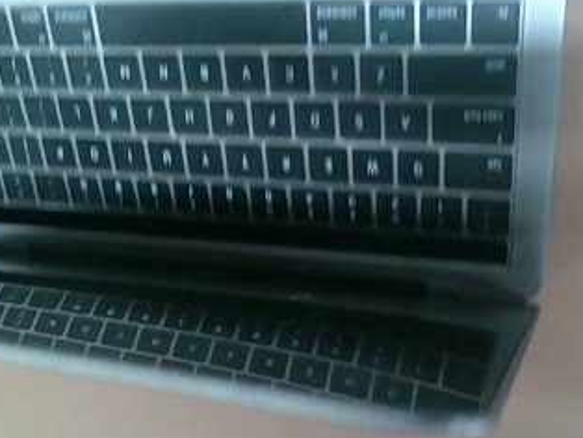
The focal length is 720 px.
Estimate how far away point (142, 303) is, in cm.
31.8
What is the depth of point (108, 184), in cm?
33.1
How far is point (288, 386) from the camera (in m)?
0.267
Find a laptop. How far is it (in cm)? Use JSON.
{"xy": [251, 60], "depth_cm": 28.4}
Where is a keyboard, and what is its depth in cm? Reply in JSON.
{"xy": [329, 125], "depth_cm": 28.7}
